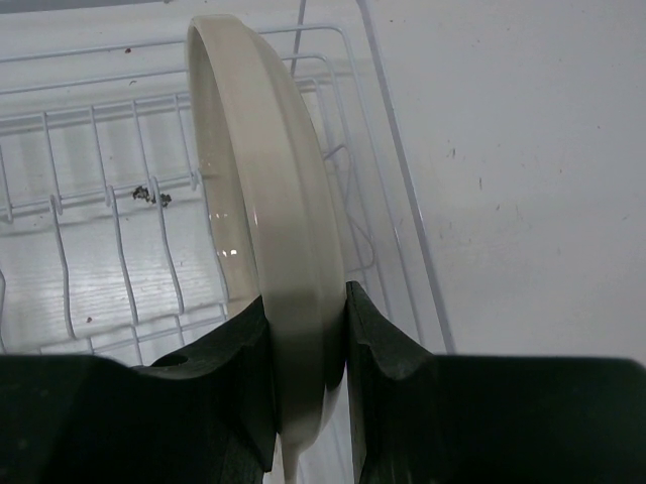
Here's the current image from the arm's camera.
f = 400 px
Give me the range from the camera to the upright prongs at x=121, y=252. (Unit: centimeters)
29.8
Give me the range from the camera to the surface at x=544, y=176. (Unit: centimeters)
38.0
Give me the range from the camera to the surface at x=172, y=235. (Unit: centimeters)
30.8
